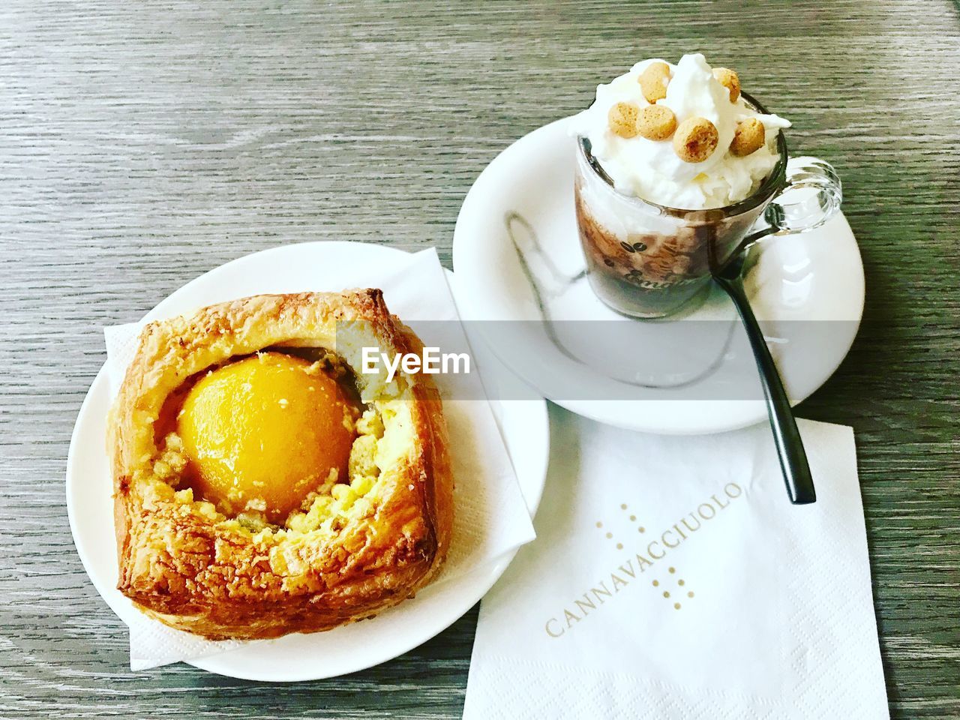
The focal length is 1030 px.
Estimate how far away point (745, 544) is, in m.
0.36
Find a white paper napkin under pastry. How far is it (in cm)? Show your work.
Pixel: (469, 453)
Endpoints: (130, 626), (475, 396)
Size in pixels = √((475 - 130)² + (626 - 396)²) = 415 px
Physical size ≈ 14.6 cm
Depth = focal length · physical size / size in pixels = 1030 · 14.6 / 415 = 36.2 cm
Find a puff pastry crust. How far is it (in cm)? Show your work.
Pixel: (280, 561)
Endpoints: (160, 618), (410, 330)
Size in pixels = √((410 - 160)² + (618 - 330)²) = 381 px
Physical size ≈ 12.5 cm
Depth = focal length · physical size / size in pixels = 1030 · 12.5 / 381 = 33.8 cm
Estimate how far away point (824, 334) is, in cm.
37.3
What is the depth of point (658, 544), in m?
0.36
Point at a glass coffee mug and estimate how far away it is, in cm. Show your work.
Pixel: (688, 239)
Endpoints: (586, 258), (839, 189)
Size in pixels = √((839 - 586)² + (258 - 189)²) = 262 px
Physical size ≈ 9.3 cm
Depth = focal length · physical size / size in pixels = 1030 · 9.3 / 262 = 36.6 cm
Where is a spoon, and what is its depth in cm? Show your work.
Pixel: (770, 390)
Endpoints: (730, 261), (808, 503)
Size in pixels = √((808 - 730)² + (503 - 261)²) = 254 px
Physical size ≈ 8.7 cm
Depth = focal length · physical size / size in pixels = 1030 · 8.7 / 254 = 35.3 cm
